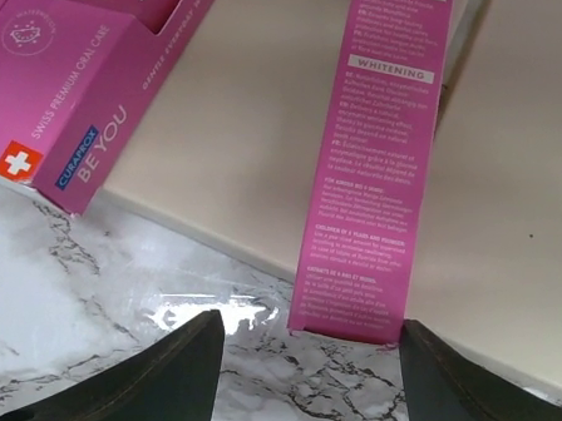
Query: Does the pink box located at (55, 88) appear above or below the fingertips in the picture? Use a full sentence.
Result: The pink box located at (55, 88) appears above the fingertips in the picture.
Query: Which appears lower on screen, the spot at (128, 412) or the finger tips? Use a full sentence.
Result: The spot at (128, 412) is lower in the camera image.
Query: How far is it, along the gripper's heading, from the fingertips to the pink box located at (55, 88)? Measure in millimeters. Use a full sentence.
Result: The approach depth from the fingertips to the pink box located at (55, 88) is about 53 mm.
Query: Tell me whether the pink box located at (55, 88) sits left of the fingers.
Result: Yes.
